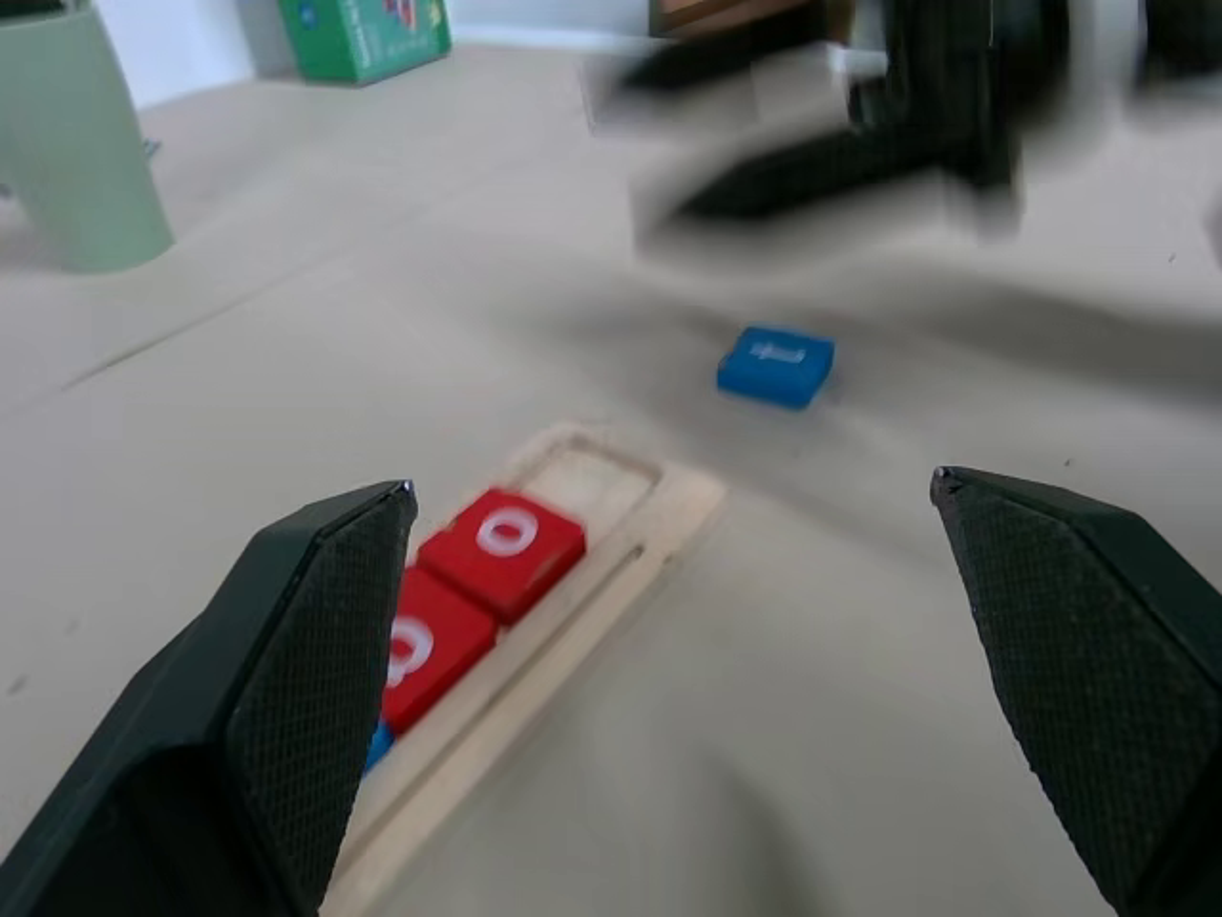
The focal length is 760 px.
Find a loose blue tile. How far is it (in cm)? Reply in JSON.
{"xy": [778, 365], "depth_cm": 23.2}
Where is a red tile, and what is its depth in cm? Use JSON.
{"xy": [405, 648], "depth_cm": 15.6}
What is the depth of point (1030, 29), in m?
0.160
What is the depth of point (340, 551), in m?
0.078
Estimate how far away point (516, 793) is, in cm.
14.2
